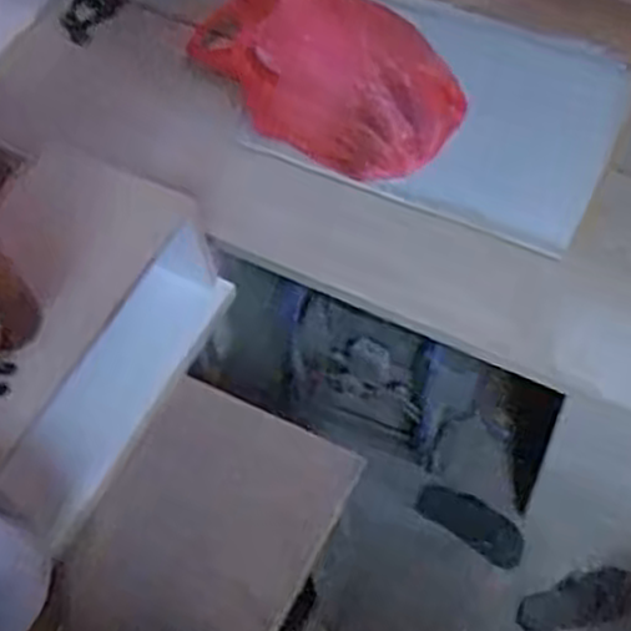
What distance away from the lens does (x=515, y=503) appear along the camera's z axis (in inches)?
82.39

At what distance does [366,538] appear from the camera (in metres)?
2.178

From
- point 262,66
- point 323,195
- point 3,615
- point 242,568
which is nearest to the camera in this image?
point 3,615

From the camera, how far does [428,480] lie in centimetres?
215.1

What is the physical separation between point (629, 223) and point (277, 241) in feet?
2.067

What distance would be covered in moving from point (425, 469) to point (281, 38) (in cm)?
102.2

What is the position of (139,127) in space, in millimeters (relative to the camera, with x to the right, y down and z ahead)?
(-371, -395, 2049)

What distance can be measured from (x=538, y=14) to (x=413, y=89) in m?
0.246

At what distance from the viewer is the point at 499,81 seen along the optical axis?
1.680m

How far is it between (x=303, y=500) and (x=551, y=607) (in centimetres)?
85.3

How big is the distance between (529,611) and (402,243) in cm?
89.1

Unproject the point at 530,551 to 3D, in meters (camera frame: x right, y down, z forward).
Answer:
(0.460, 0.505, 2.067)

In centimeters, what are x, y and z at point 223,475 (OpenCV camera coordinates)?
(-14.0, 24.6, 149.9)

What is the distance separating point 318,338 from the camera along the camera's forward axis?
2.059 m

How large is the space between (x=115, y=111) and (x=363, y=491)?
990 mm

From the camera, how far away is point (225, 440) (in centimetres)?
150.9

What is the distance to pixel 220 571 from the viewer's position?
143.7 cm

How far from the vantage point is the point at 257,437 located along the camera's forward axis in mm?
1501

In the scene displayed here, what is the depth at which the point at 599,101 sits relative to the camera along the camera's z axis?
63.22 inches

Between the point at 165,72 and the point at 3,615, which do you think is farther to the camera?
the point at 165,72

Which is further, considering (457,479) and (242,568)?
(457,479)

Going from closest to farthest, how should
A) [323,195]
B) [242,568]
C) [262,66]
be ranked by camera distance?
[242,568], [262,66], [323,195]

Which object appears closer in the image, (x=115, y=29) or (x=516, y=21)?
(x=516, y=21)
